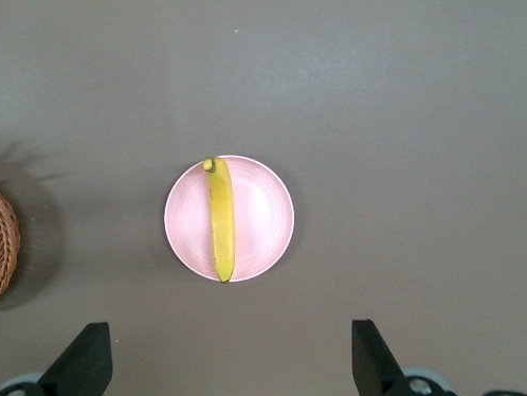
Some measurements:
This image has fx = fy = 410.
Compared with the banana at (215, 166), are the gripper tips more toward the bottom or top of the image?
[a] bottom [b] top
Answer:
a
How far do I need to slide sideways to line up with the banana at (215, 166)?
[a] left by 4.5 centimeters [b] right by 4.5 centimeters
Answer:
a
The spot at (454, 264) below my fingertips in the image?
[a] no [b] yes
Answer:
a
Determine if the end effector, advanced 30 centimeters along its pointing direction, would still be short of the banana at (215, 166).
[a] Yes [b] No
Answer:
a
